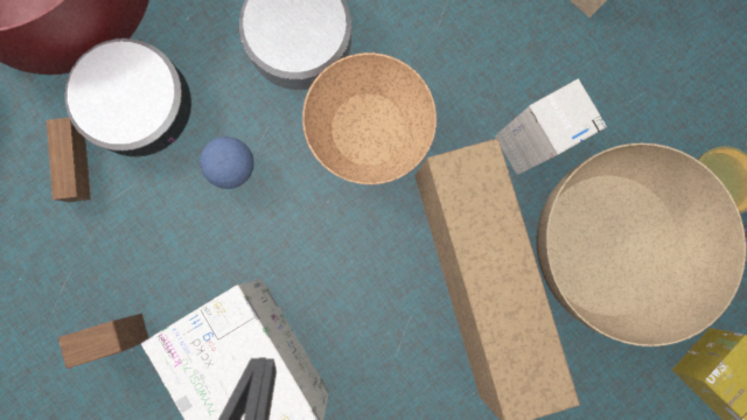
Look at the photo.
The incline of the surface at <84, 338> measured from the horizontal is 0 deg.
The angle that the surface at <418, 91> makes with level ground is 66 deg.
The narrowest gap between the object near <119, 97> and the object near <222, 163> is 0.028 m.
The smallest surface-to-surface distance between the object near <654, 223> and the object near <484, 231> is 0.015 m.
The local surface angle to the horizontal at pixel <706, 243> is 72 deg.
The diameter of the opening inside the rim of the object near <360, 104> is 0.096 m.
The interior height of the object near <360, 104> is 0.035 m.
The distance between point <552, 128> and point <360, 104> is 0.154 m.
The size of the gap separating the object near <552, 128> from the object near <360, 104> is 0.054 m.
